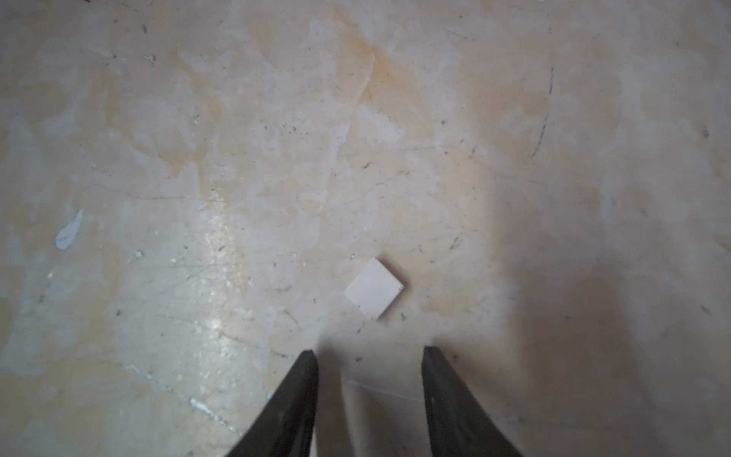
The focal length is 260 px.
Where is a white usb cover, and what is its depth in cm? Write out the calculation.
Location: (374, 289)
Edge pixels: (358, 308), (389, 271)
Size in the image = sqrt((389 - 358)^2 + (308 - 271)^2) = 48 px
Actual size: about 1.8 cm
Depth = focal length * actual size / size in the image = 260 * 1.8 / 48 = 9.8 cm
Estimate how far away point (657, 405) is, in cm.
9.7
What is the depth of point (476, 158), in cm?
11.6
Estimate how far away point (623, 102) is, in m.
0.122
